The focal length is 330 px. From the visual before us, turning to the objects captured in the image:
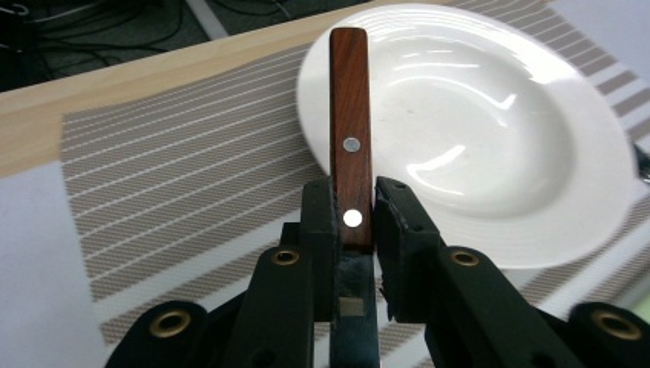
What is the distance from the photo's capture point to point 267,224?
19.1cm

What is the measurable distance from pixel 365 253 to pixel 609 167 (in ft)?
0.64

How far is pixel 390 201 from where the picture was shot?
90mm

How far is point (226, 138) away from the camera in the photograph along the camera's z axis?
21.7 centimetres

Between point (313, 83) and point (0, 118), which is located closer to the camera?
point (313, 83)

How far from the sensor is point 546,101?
23.4 cm

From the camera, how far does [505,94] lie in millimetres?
248

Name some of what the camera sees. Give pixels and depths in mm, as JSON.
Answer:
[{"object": "wooden-handled utensil", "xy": [350, 144], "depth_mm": 103}]

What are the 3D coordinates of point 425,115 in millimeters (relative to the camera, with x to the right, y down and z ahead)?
(72, -49, 238)

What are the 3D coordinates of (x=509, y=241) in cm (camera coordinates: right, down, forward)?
(9.4, 2.9, 16.8)

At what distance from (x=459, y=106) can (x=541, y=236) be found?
0.372 ft

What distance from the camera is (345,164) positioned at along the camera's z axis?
0.10 metres

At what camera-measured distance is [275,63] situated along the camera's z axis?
0.888ft

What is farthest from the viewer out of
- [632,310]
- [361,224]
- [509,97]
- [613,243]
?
[509,97]

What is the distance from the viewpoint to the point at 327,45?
0.730ft

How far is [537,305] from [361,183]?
0.506ft

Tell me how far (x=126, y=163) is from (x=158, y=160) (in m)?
0.02

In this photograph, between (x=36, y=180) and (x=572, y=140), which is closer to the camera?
(x=36, y=180)
